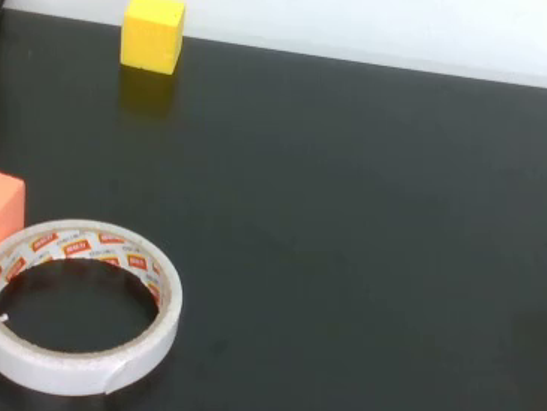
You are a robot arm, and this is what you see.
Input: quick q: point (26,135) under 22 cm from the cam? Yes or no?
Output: no
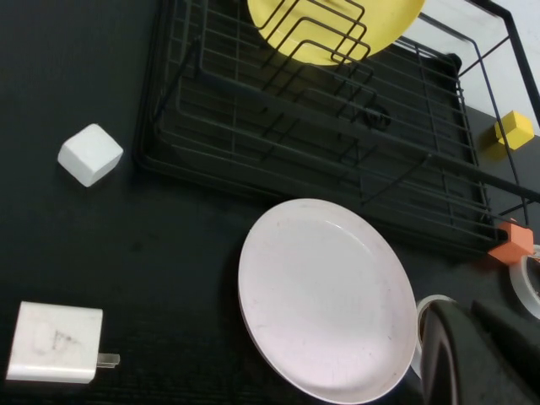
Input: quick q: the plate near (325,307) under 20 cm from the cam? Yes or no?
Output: no
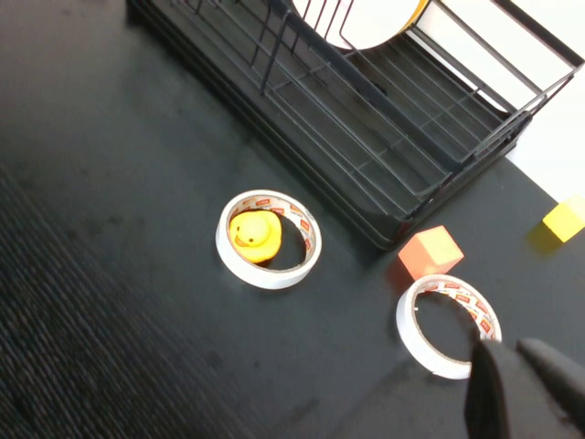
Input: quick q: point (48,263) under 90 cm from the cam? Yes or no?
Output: yes
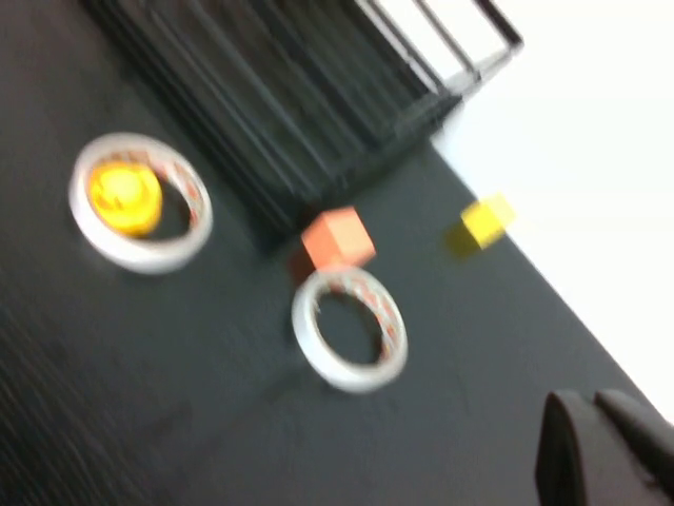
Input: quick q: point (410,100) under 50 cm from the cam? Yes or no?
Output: no
